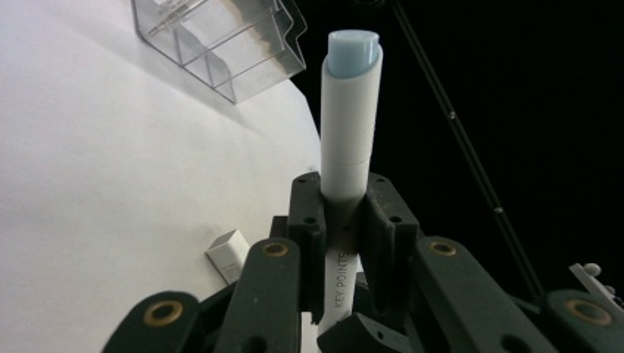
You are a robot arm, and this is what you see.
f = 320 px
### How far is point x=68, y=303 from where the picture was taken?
0.123 m

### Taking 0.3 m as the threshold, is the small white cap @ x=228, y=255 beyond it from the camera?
No

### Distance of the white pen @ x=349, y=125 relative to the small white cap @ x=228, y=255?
0.152 m

